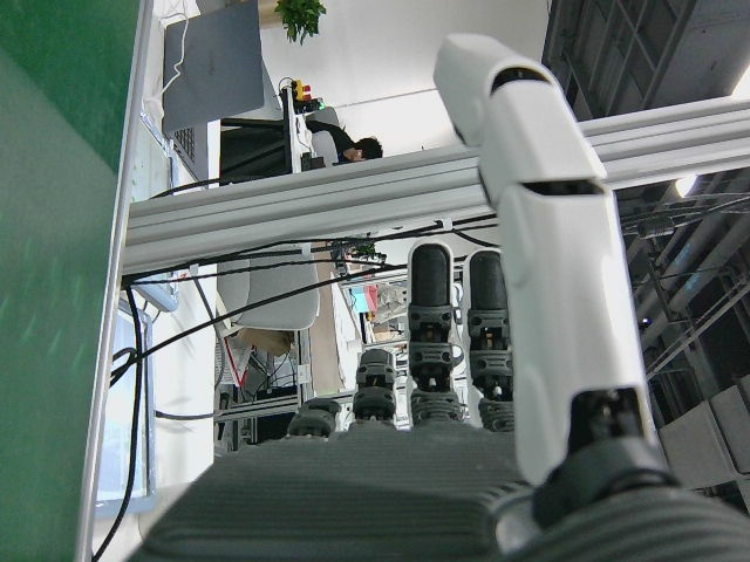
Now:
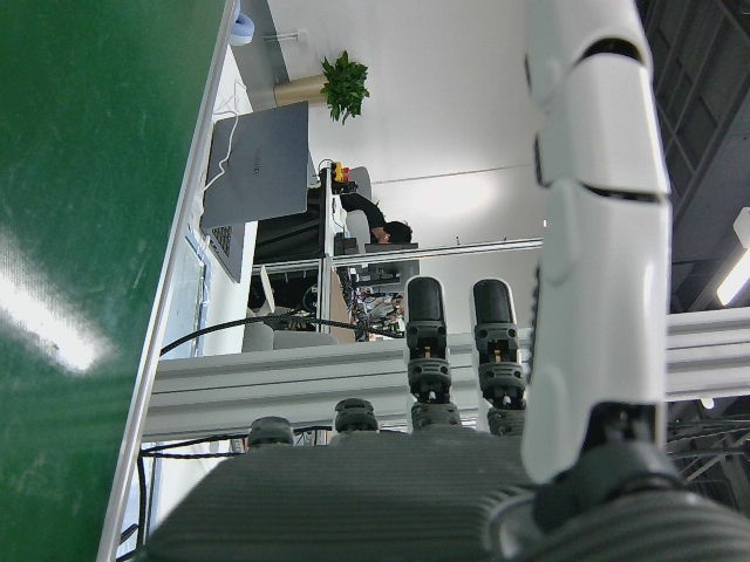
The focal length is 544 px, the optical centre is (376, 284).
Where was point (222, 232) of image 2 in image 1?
[184, 137]
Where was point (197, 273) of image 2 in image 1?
[164, 164]
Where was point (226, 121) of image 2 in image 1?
[177, 25]
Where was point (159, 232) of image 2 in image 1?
[122, 55]
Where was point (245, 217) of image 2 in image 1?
[206, 116]
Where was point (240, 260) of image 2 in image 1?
[207, 168]
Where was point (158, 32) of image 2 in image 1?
out of view
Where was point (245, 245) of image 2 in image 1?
[210, 154]
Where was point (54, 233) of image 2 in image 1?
[35, 17]
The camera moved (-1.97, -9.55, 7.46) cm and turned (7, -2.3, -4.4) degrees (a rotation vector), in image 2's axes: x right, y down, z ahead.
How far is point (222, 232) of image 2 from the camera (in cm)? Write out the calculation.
Same point in image 1: (184, 137)
Lens distortion: small
With the camera's turn undone = (184, 137) rotated by (-7, 2.3, 4.4) degrees = (222, 195)
Parallax in y = 195 - 232 = -37 px
Pixels from centre = 195 - 284 = -89 px
Depth = (focal length * move down - pixels from centre * move ahead) / parallax = (544 * (-9.55) - (-89) * 7.46) / (-37) = (-5195.2 - (-663.94)) / (-37) = -4531.26 / (-37) = 122.5 cm
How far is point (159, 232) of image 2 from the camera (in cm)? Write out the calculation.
Same point in image 1: (122, 55)
Lens distortion: small
With the camera's turn undone = (122, 55) rotated by (-7, 2.3, 4.4) degrees = (173, 116)
Parallax in y = 116 - 232 = -116 px
Pixels from centre = 116 - 284 = -168 px
Depth = (focal length * move down - pixels from centre * move ahead) / parallax = (544 * (-9.55) - (-168) * 7.46) / (-116) = (-5195.2 - (-1253.28)) / (-116) = -3941.92 / (-116) = 34.0 cm
